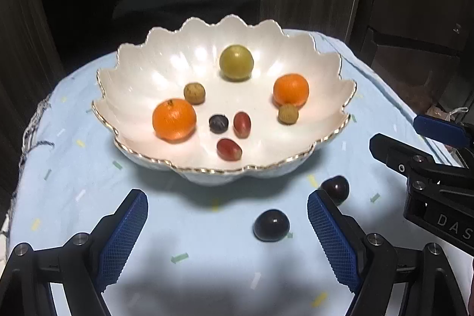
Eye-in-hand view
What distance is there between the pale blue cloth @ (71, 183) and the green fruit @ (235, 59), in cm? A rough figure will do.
Looks like 25 cm.
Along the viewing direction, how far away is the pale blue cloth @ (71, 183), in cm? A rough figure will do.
The pale blue cloth @ (71, 183) sits about 20 cm away.
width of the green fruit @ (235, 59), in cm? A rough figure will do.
About 5 cm, judging by the image.
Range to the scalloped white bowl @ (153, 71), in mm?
298 mm, roughly.
